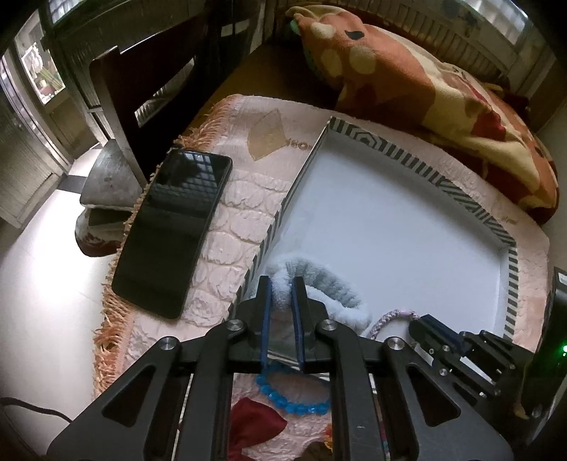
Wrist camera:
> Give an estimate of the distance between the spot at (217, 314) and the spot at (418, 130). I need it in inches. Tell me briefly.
~12.3 in
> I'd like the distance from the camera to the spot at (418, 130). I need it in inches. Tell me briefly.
Estimated at 8.8 in.
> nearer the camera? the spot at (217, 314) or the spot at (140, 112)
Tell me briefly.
Pretty sure it's the spot at (217, 314).
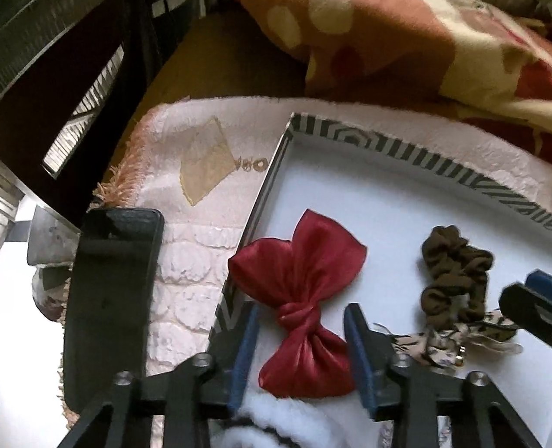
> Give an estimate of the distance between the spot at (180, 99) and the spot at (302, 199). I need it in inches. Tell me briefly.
~6.8 in
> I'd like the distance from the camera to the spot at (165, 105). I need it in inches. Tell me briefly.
Estimated at 7.9 in.
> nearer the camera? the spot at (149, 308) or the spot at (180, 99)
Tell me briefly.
Pretty sure it's the spot at (149, 308).
